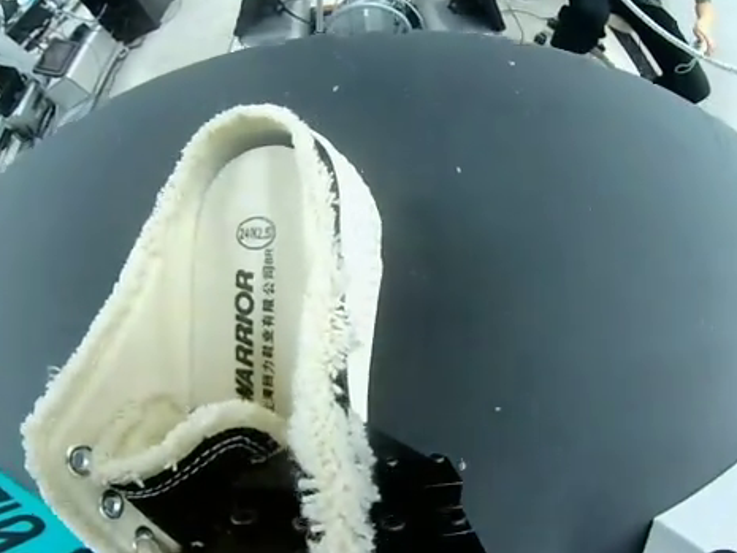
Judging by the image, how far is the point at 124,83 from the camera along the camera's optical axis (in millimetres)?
1142

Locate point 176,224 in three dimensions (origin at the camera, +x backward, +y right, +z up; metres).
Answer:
(-0.102, -0.066, 0.020)

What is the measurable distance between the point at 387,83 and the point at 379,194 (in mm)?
79

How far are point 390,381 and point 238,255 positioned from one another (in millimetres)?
92

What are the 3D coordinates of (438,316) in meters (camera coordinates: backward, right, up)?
(-0.159, 0.034, -0.019)

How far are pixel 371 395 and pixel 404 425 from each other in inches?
0.89

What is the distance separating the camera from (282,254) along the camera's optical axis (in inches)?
4.26

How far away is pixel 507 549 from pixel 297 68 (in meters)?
0.33

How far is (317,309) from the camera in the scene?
0.08 meters

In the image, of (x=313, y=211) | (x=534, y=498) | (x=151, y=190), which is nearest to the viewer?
(x=313, y=211)

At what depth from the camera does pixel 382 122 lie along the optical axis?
178 millimetres

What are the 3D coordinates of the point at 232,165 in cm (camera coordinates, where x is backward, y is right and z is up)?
(-11.2, -4.9, 4.2)

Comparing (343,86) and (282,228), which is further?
(343,86)

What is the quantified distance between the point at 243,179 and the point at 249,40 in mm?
923

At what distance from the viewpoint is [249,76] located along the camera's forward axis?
19.1 centimetres

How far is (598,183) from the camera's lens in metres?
0.17

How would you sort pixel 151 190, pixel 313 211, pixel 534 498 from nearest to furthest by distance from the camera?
pixel 313 211
pixel 534 498
pixel 151 190

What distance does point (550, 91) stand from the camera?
0.593 ft

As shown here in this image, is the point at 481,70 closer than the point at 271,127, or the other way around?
the point at 271,127

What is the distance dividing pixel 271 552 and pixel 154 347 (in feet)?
0.25

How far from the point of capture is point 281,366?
10.4 cm

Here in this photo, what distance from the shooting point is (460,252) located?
16.3 centimetres

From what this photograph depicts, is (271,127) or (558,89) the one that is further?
(558,89)
